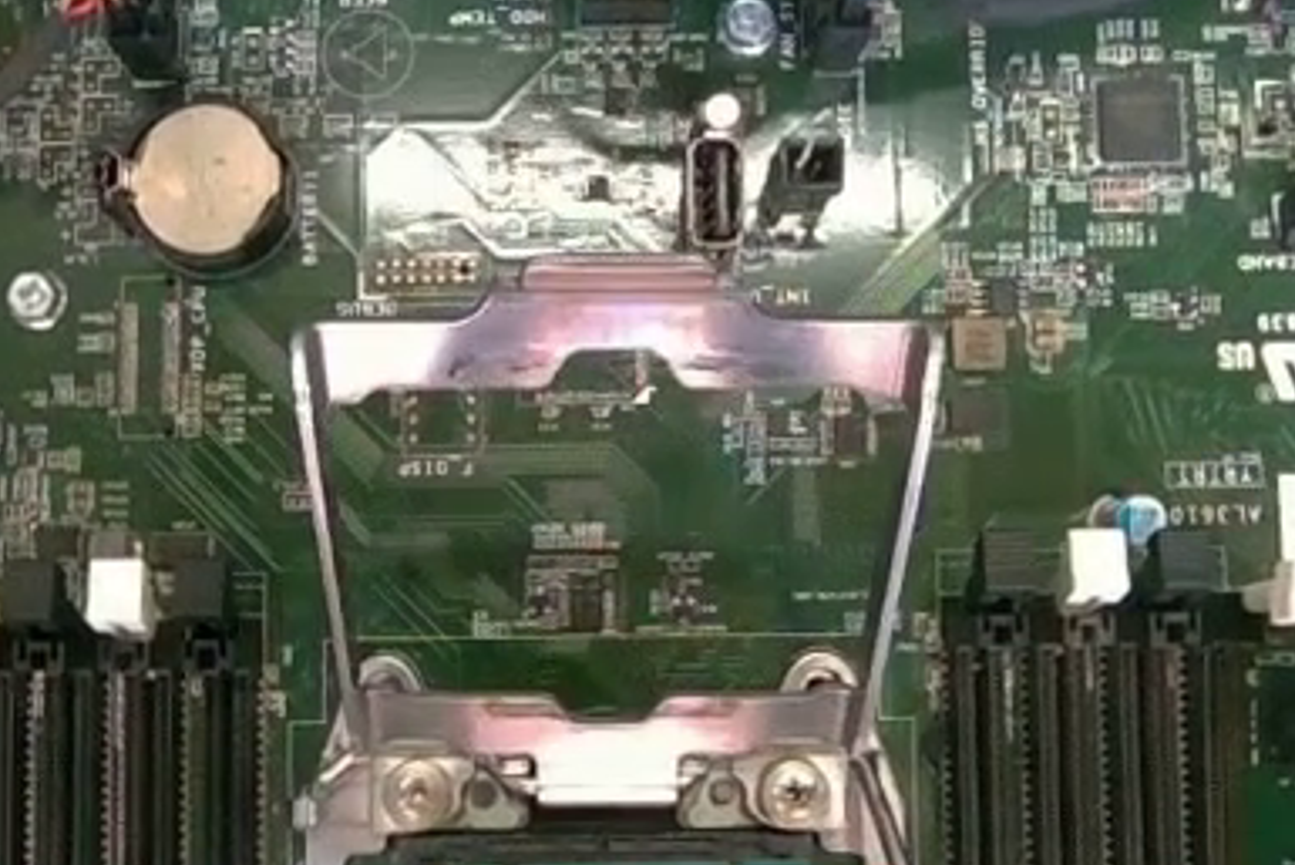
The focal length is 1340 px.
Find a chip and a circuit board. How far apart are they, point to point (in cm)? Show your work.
Chip: at (1135, 109), depth ≈ 17.5 cm
Circuit board: at (1172, 287), depth ≈ 17.3 cm
Gap across the image ≈ 2.4 cm
Depth gap = 17.5 - 17.3 = 0.2 cm
Total distance = sqrt(gap across the image^2 + depth gap^2) = sqrt(2.4^2 + 0.2^2) = 2.4 cm
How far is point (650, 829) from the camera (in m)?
0.164
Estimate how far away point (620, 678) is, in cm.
17.1
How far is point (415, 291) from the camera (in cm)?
17.5
